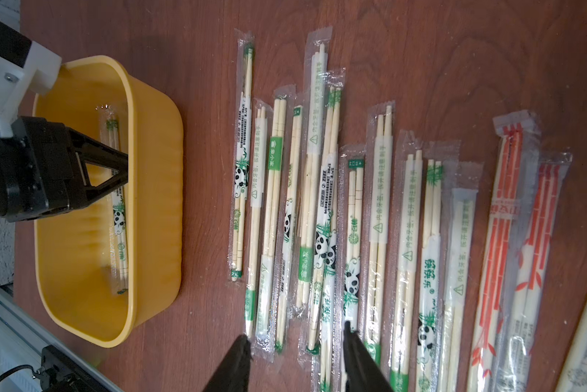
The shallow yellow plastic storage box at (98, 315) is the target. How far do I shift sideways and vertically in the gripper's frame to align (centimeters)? 22.1 centimetres to the left, then 12.3 centimetres down
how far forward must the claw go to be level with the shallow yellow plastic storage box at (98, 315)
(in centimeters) 12.6 centimetres
